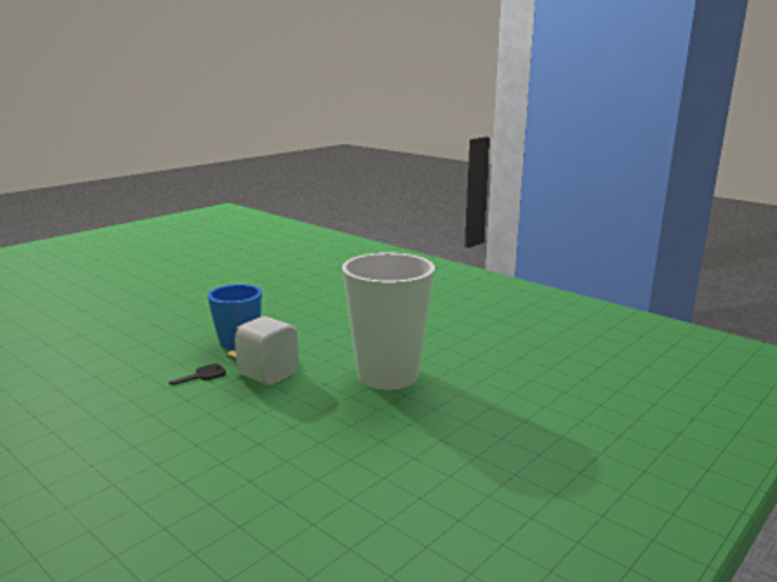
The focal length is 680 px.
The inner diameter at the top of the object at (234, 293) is 4 centimeters.
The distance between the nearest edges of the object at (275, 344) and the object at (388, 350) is 4 centimeters.
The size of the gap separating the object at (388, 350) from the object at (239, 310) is 9 centimeters.
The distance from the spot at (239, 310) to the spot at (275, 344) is 7 centimeters.
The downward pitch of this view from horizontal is 20 deg.
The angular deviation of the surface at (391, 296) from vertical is 7 deg.
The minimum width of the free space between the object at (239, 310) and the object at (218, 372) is 3 centimeters.
